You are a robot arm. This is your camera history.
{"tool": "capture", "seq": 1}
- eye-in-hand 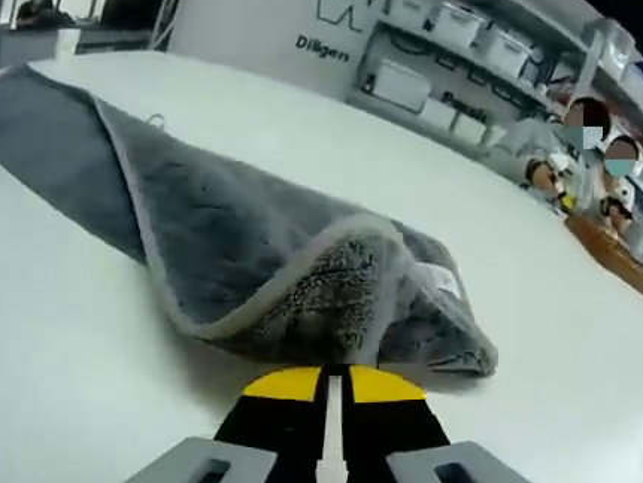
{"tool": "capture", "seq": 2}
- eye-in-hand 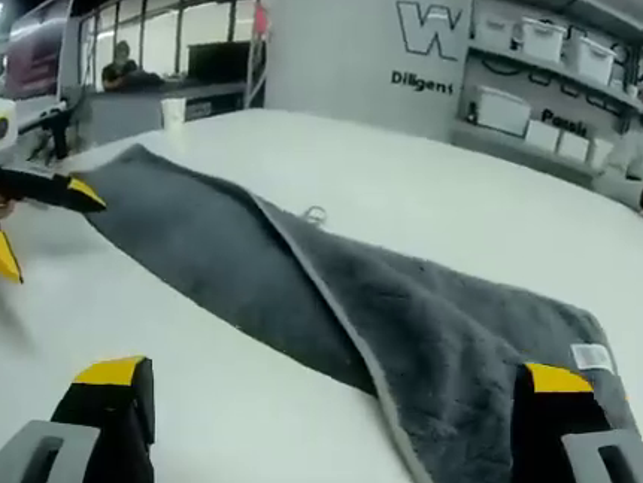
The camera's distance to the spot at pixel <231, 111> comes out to 2579 mm.
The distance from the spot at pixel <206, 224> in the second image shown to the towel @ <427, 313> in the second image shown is 244 mm.
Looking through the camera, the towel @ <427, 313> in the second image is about 210 mm away.
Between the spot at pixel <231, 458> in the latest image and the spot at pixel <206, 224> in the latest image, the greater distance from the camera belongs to the spot at pixel <206, 224> in the latest image.
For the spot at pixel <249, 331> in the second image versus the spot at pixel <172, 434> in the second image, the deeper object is the spot at pixel <249, 331> in the second image.
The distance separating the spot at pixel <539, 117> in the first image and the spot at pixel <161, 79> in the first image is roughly 2815 mm.
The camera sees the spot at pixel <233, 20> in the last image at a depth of 3015 mm.
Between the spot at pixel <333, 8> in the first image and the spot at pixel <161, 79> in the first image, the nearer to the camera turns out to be the spot at pixel <161, 79> in the first image.
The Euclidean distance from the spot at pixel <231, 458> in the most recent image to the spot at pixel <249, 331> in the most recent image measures 99 mm.
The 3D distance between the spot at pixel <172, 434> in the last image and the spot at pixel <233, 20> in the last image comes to 4110 mm.
